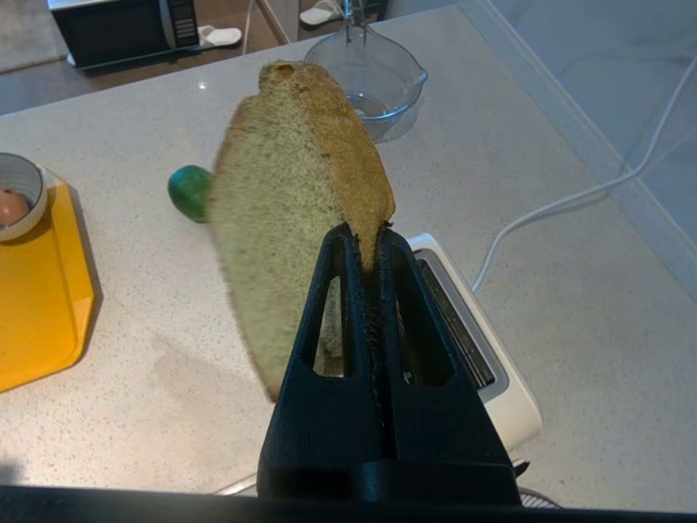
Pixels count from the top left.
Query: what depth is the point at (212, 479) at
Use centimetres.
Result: 49.5
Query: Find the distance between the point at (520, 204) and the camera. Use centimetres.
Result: 71.3
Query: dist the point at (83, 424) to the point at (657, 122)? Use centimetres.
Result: 82.0
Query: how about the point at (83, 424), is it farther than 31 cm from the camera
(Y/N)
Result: Y
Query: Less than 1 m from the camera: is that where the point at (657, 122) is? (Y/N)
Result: Y
